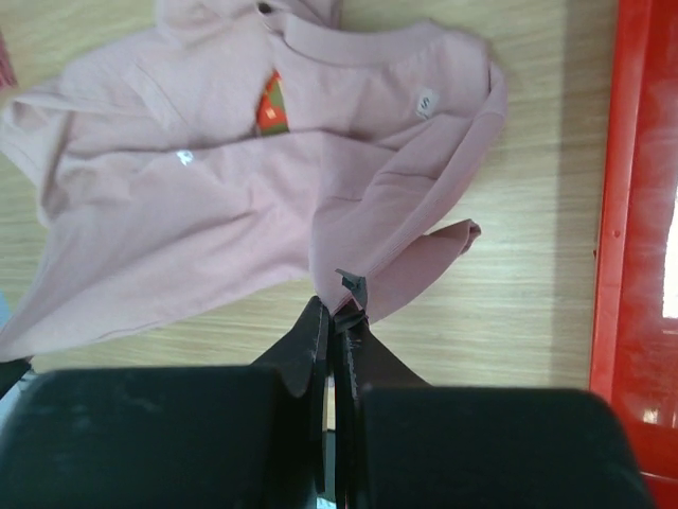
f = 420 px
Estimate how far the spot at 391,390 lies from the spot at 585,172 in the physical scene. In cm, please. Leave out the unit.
31.8
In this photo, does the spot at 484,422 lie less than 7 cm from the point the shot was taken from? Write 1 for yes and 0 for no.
1
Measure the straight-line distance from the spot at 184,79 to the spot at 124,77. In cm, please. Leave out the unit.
8.4
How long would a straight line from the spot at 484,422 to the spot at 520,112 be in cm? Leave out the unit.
31.4
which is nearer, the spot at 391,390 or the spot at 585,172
spot at 391,390
